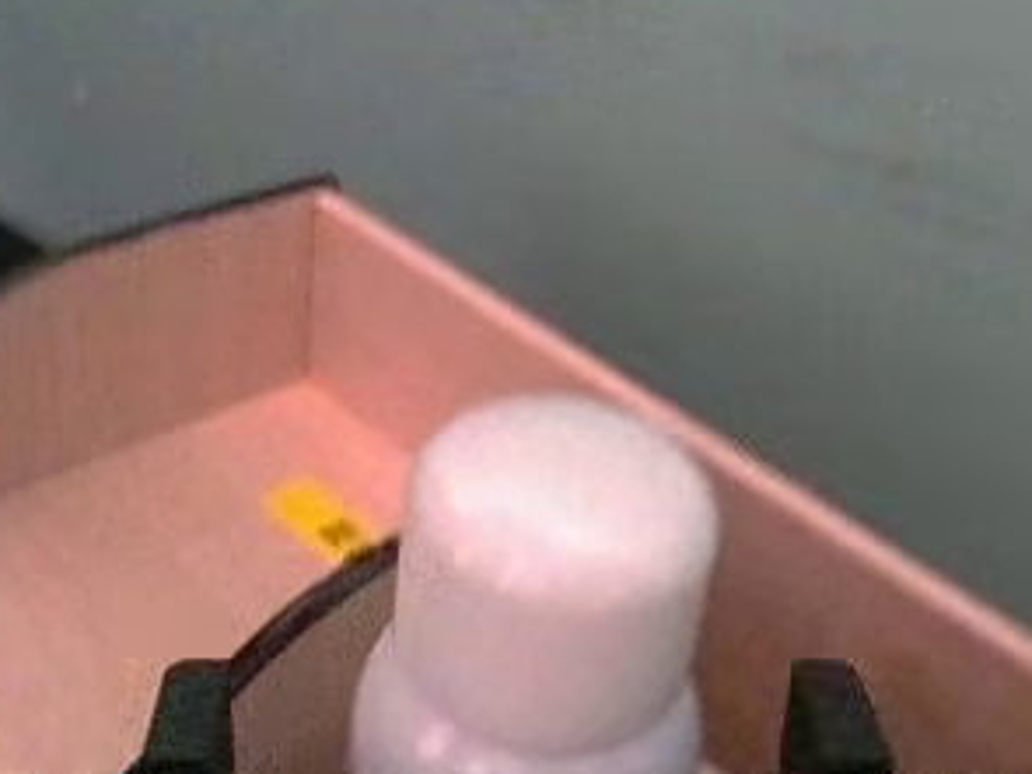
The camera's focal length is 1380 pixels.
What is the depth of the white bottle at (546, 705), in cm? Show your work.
Real size ≈ 4.1 cm
Edge pixels: (358, 690), (697, 717)
Size in pixels = √((697 − 358)² + (717 − 690)²) = 340 px
Depth = focal length × real size ÷ size in pixels = 1380 × 4.1 ÷ 340 = 16.6 cm
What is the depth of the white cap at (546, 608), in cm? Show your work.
Real size ≈ 4.0 cm
Edge pixels: (524, 746), (582, 397)
Size in pixels = √((582 − 524)² + (746 − 397)²) = 354 px
Depth = focal length × real size ÷ size in pixels = 1380 × 4.0 ÷ 354 = 15.6 cm
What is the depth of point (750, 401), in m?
0.360
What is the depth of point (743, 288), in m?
0.348
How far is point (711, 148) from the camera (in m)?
0.341
